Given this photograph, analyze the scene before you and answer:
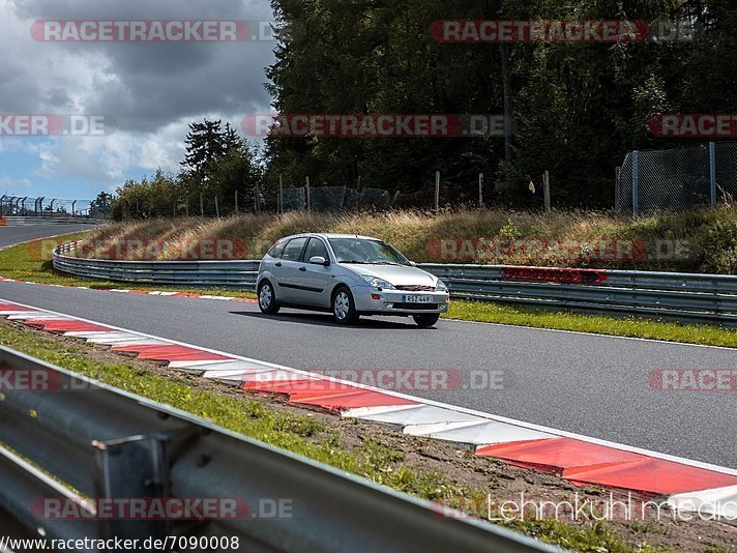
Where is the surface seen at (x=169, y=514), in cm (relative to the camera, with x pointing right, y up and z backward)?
(-56, -67, -227)

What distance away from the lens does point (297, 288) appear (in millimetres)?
14690

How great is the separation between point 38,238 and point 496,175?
1384 inches

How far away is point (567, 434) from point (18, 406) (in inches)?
158

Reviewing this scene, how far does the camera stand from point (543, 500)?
14.5ft

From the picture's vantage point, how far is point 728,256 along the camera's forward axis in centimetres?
1621

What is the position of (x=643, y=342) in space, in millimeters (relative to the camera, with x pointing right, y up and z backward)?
(3929, -940, -11454)

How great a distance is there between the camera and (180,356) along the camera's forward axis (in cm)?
966

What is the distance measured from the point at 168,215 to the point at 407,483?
143 feet

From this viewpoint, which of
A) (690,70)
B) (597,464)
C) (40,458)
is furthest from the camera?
(690,70)

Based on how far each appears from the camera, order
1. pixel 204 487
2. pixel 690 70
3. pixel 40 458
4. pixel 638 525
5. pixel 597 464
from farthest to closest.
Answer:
pixel 690 70, pixel 597 464, pixel 638 525, pixel 40 458, pixel 204 487

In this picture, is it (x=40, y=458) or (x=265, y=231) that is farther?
(x=265, y=231)

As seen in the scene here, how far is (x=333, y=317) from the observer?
1466 cm

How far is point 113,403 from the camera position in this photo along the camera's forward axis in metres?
2.60

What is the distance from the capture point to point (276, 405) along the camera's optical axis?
7014mm

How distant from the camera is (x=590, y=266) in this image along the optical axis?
18.8 metres

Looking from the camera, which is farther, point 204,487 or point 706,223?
point 706,223

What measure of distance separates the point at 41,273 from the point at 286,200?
12039mm

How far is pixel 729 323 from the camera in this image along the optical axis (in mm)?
12994

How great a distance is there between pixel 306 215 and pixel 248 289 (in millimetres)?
9248

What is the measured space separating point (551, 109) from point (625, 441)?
2699cm

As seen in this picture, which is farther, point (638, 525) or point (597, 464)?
point (597, 464)

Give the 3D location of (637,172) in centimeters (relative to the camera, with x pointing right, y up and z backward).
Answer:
(687, 266, -2048)
